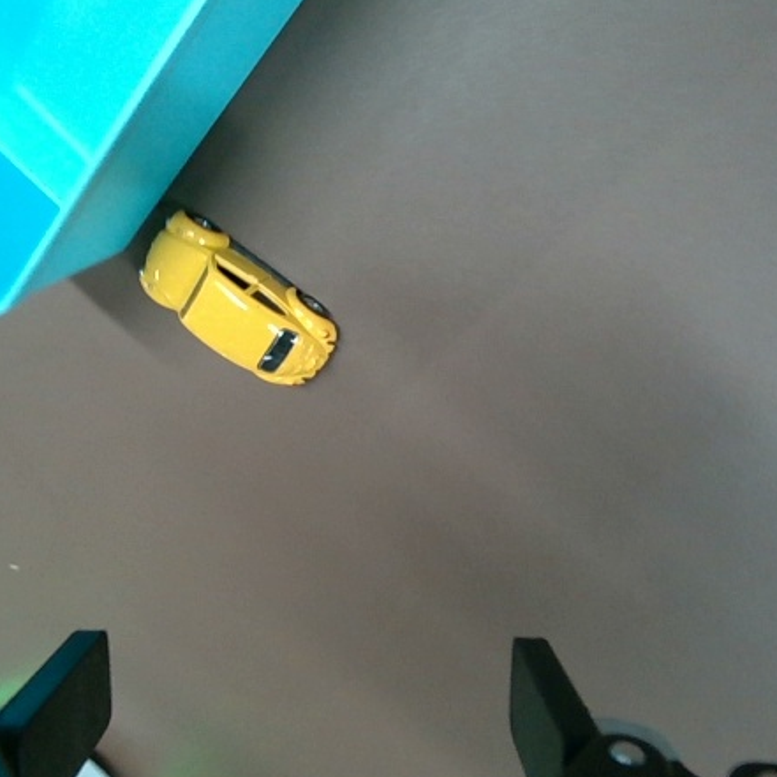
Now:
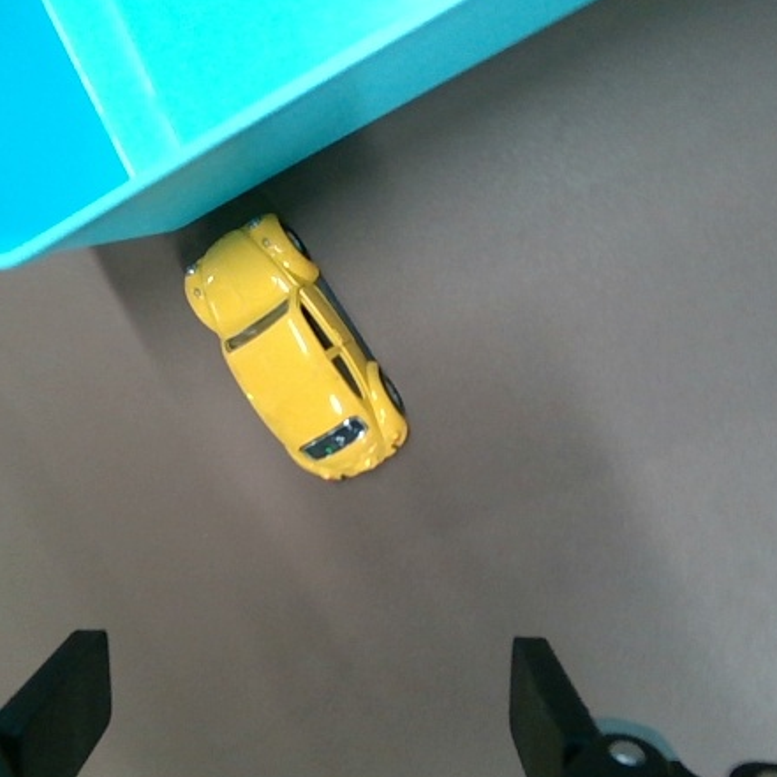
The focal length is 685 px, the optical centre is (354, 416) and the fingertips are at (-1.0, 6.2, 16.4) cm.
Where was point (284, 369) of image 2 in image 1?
[221, 314]
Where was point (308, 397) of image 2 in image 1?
[245, 328]
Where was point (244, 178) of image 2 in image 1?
[151, 187]
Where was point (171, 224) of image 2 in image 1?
[118, 244]
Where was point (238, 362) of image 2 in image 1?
[191, 322]
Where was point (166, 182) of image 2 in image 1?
[85, 202]
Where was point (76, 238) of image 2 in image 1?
[44, 271]
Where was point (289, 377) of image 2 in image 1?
[227, 319]
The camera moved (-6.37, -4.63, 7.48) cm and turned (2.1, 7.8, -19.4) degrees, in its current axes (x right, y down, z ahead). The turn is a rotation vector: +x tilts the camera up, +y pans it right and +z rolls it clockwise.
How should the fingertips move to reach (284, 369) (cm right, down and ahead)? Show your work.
Same point in image 1: (221, 314)
Lens distortion: small
Without the rotation = (221, 314) rotated by (-2.1, -7.8, 19.4) degrees = (163, 281)
Shift in x = 163 − 284 = -121 px
Pixels from centre = 163 − 354 = -191 px
Depth = (focal length × move right − pixels from centre × move ahead) / shift = (685 × (-6.37) − (-191) × 7.48) / (-121) = (-4363.45 − (-1428.68)) / (-121) = -2934.77 / (-121) = 24.3 cm
Right of the camera = (x − centre x) × depth / focal length = (284 − 354) × 24.3 / 685 = -2.5 cm
Down from the camera = (y − centre y) × depth / focal length = (369 − 416) × 24.3 / 685 = -1.7 cm
Offset = (right, down, depth) − fingertips = (-2.5, -1.7, 24.3) − (-1.0, 6.2, 16.4) = (-1.5, -7.9, 7.9) cm
Is that point where the fingertips would close? no
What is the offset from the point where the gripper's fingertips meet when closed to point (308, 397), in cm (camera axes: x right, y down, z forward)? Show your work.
Same point in image 1: (245, 328)
Lens distortion: small
Without the rotation = (245, 328) rotated by (-2.1, -7.8, 19.4) degrees = (182, 303)
Shift in x = 182 − 308 = -126 px
Pixels from centre = 182 − 354 = -172 px
Depth = (focal length × move right − pixels from centre × move ahead) / shift = (685 × (-6.37) − (-172) × 7.48) / (-126) = (-4363.45 − (-1286.56)) / (-126) = -3076.89 / (-126) = 24.4 cm
Right of the camera = (x − centre x) × depth / focal length = (308 − 354) × 24.4 / 685 = -1.6 cm
Down from the camera = (y − centre y) × depth / focal length = (397 − 416) × 24.4 / 685 = -0.7 cm
Offset = (right, down, depth) − fingertips = (-1.6, -0.7, 24.4) − (-1.0, 6.2, 16.4) = (-0.6, -6.9, 8.0) cm
Is that point where the fingertips would close? no
